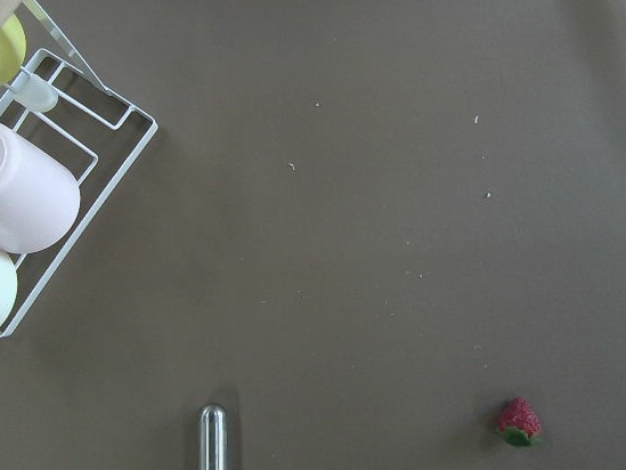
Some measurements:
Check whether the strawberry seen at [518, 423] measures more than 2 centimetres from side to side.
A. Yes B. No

A. Yes

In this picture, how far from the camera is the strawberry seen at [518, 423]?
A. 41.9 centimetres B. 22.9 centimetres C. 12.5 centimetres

A. 41.9 centimetres

